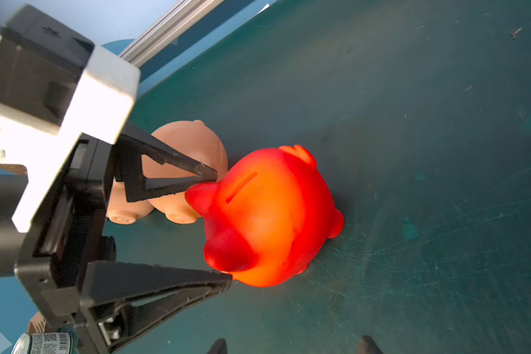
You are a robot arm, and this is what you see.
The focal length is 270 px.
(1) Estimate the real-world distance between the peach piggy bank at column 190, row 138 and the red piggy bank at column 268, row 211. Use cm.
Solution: 17.4 cm
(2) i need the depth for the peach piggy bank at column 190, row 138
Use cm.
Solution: 32.2 cm
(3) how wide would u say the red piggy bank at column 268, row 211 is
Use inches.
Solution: 4.2 in
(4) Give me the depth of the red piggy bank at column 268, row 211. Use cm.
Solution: 20.2 cm
